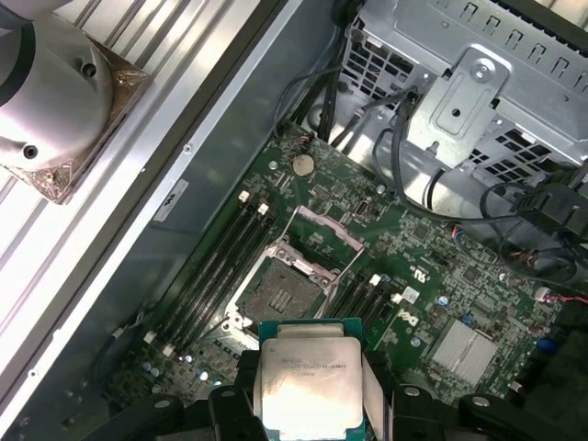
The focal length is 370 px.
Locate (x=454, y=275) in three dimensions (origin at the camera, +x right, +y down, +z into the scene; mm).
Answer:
(147, 46, 328)

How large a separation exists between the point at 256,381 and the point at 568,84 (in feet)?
0.941

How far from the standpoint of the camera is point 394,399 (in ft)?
0.351

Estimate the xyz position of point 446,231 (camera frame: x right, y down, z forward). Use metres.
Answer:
(0.141, 0.007, 0.331)

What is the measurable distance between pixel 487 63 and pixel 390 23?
2.96 inches

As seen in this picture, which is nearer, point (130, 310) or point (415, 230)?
point (130, 310)

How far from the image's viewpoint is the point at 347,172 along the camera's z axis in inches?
13.26

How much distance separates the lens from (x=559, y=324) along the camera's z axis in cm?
31.6

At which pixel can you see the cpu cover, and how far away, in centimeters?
(323, 241), 33.2 centimeters

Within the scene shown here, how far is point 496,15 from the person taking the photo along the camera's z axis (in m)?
0.260

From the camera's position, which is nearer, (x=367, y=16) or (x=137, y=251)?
(x=137, y=251)

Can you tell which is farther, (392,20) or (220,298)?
(220,298)

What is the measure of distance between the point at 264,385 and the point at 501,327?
263mm

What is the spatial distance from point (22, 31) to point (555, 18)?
385 mm

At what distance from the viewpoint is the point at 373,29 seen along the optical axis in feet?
0.864

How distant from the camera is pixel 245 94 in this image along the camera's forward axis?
206mm

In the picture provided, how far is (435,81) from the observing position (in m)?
0.258

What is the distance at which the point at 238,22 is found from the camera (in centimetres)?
37.5
